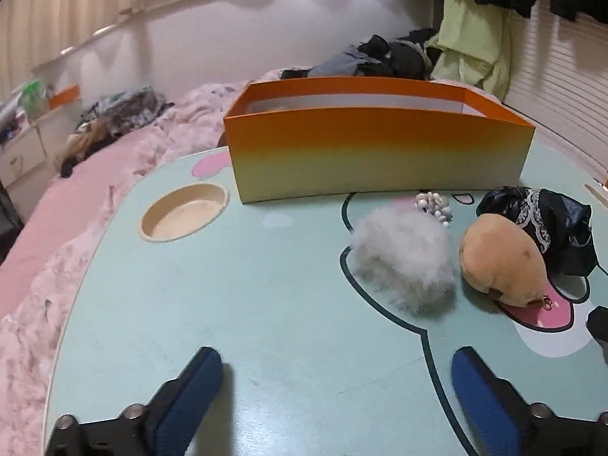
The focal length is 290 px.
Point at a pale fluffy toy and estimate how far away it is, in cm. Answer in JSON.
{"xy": [400, 250], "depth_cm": 13.0}
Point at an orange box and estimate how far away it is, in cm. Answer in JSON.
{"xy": [320, 134], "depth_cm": 17.6}
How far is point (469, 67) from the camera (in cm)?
76.4
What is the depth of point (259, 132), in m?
0.168
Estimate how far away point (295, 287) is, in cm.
15.5
